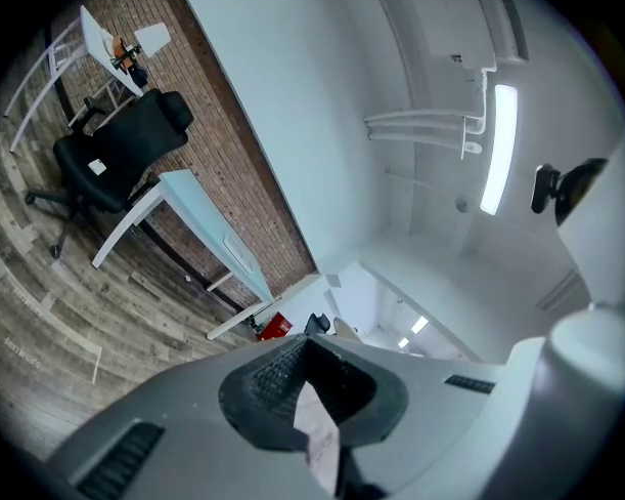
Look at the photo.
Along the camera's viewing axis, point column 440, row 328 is 1.62m out.
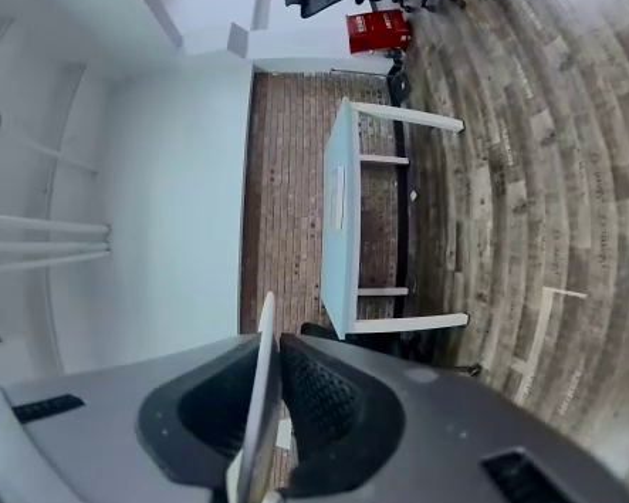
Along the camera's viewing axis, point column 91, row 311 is 1.56m out.
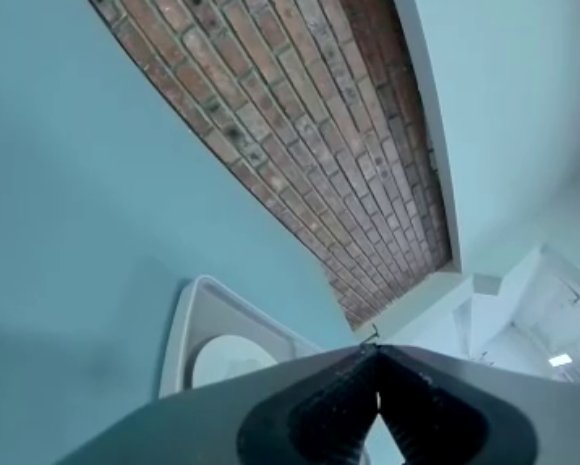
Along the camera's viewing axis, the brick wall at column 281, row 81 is 0.66m out.
